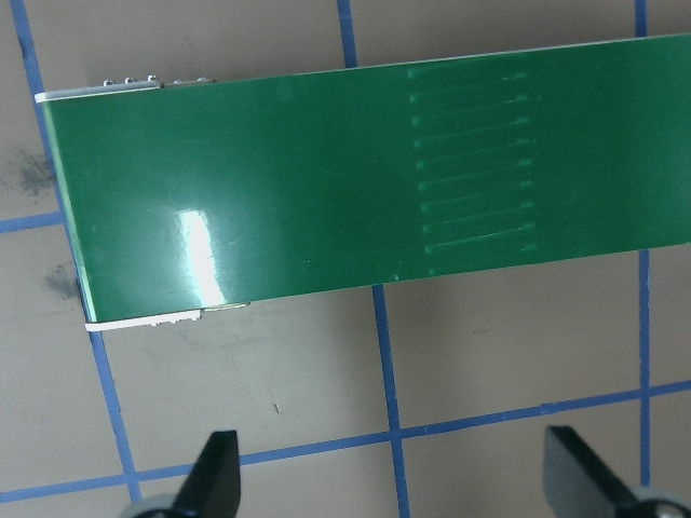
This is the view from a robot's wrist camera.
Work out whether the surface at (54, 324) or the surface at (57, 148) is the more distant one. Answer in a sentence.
The surface at (54, 324) is more distant.
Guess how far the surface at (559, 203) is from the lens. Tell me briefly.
Maybe 361 millimeters.
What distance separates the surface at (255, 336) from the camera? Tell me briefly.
432 millimeters, roughly.
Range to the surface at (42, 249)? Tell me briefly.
Estimated at 405 millimeters.
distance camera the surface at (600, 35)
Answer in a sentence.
It's roughly 410 millimeters from the lens.
